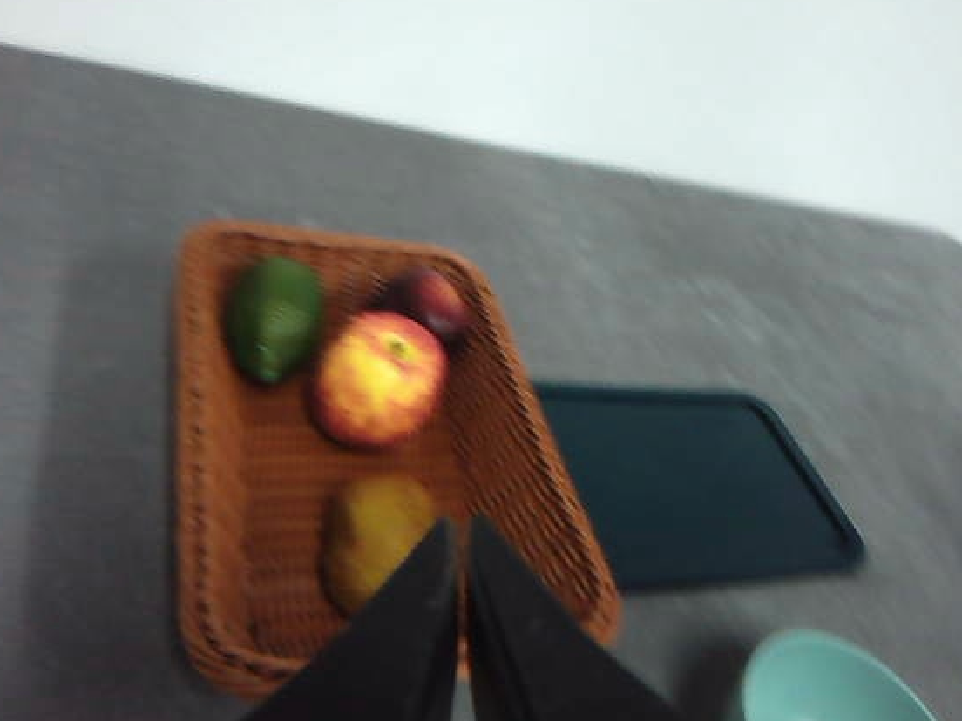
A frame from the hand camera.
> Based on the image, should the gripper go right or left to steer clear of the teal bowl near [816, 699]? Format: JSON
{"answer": "left"}
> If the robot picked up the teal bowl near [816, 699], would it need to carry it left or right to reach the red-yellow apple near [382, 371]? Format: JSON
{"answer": "left"}
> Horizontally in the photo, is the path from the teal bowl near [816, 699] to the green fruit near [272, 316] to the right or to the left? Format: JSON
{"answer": "left"}
